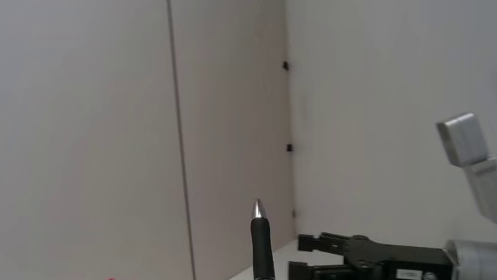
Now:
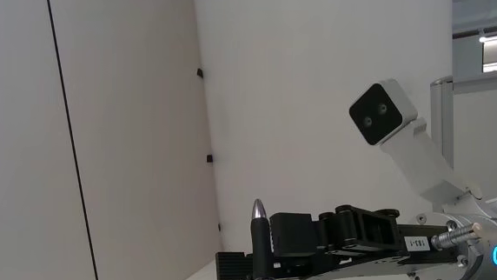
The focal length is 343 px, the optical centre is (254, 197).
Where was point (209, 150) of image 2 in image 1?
[290, 139]
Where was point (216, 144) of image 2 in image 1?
[297, 134]
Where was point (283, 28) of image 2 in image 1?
[371, 22]
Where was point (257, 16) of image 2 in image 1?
[345, 10]
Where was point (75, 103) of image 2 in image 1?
[184, 95]
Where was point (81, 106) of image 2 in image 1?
[188, 98]
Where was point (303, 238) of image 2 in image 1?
moved
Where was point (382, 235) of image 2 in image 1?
moved
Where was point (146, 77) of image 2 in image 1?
[240, 71]
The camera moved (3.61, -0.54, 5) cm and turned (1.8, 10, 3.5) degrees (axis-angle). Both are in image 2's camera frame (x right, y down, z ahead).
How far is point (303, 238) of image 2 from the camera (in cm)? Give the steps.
In image 1: it moved, so can't triangulate
Estimated depth ≈ 15.8 cm
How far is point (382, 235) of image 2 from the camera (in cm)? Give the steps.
In image 1: it moved, so can't triangulate
Estimated depth ≈ 18.0 cm
